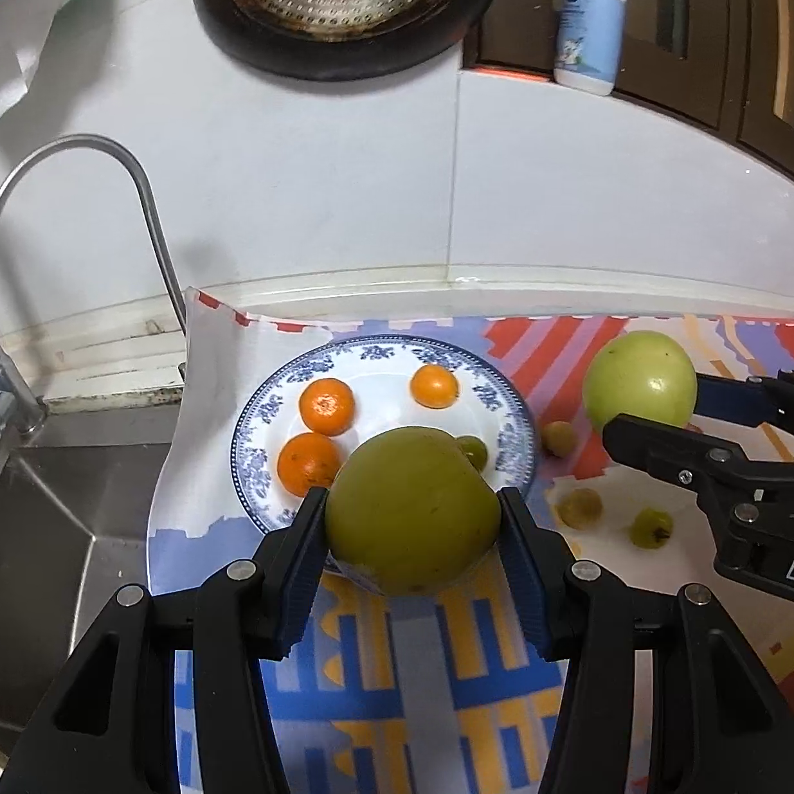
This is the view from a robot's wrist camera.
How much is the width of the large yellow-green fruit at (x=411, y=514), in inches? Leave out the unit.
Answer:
1.7
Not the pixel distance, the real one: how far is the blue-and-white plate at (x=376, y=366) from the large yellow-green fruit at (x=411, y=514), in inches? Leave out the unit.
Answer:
9.9
